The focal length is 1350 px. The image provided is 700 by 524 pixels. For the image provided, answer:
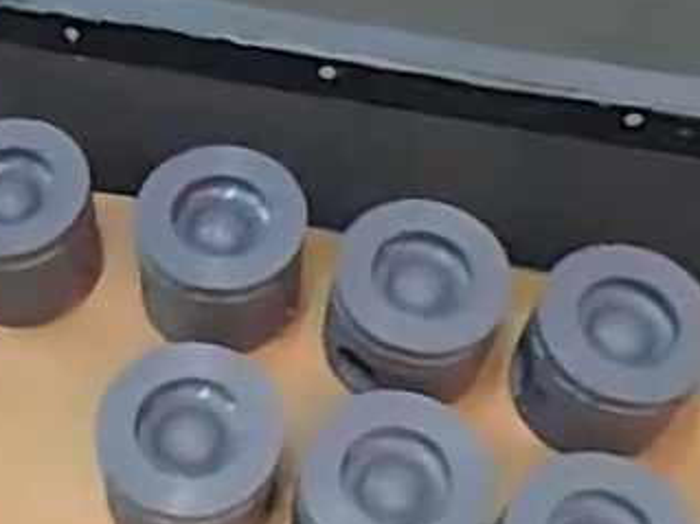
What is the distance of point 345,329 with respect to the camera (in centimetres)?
69.9

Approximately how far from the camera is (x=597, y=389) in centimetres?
68.3

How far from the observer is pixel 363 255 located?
2.252 feet

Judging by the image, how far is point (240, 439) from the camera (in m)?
0.654

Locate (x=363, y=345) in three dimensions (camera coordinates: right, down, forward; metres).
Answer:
(0.006, 0.043, 0.700)

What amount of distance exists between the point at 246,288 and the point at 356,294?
0.189ft

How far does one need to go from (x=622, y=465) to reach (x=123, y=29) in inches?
12.88

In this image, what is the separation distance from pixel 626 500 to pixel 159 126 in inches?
12.52

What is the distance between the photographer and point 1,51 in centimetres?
71.3

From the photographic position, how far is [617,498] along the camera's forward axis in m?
0.650

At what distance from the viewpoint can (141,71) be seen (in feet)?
2.356

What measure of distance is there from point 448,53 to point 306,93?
82mm

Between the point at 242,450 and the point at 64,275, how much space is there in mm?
173

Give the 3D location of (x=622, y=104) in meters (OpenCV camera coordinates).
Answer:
(0.132, -0.078, 0.677)

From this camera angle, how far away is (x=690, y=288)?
0.709 meters

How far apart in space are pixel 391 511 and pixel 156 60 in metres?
0.263

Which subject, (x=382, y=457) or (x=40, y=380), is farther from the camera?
(x=40, y=380)

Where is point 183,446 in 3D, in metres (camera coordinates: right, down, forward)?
(-0.081, 0.090, 0.654)

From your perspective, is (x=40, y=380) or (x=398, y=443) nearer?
(x=398, y=443)

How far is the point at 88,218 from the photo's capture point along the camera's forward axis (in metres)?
0.749
